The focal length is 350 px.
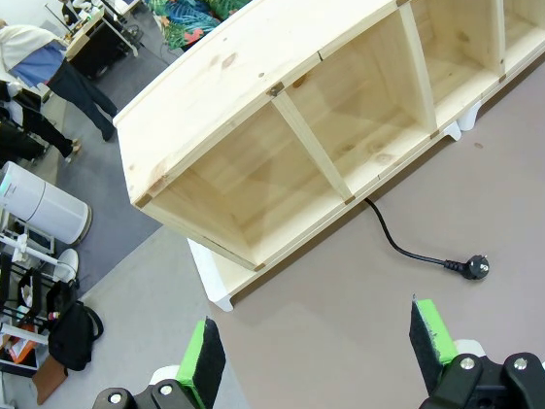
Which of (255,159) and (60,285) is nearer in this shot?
(255,159)

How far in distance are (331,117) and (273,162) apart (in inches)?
5.56

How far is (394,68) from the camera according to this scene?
48.8cm

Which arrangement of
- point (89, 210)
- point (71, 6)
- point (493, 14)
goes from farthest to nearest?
1. point (71, 6)
2. point (89, 210)
3. point (493, 14)

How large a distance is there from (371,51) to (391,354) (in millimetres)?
482

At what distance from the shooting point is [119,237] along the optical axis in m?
2.216

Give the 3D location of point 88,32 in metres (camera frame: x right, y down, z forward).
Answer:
(-2.051, -1.939, 3.246)

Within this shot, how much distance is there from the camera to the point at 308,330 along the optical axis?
566 mm

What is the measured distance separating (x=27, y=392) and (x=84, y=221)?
63.59 inches

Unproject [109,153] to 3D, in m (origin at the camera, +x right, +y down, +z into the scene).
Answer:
(-1.396, -0.441, 2.781)

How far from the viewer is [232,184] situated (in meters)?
0.679

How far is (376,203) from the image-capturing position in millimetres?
608

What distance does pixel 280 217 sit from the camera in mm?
611

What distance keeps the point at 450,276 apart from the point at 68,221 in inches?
98.63

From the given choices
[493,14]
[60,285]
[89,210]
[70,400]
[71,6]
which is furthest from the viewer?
[71,6]

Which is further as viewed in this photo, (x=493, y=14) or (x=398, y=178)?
(x=398, y=178)

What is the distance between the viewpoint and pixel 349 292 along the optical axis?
562mm

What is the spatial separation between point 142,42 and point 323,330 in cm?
395.8

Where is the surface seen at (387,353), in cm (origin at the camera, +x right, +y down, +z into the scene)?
(17.7, 22.8, 49.0)

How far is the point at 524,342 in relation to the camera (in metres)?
0.392

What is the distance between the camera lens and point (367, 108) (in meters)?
0.619

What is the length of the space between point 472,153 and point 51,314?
2622 millimetres
